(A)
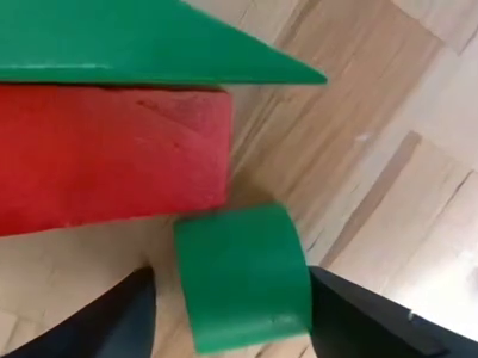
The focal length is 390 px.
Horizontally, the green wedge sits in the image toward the left.
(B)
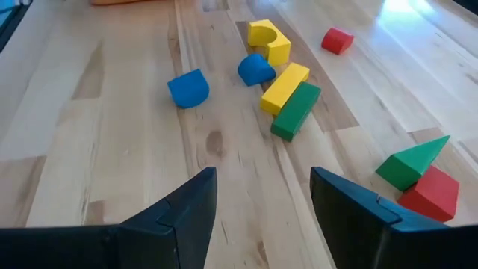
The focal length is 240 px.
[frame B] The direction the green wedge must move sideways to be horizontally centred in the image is left.
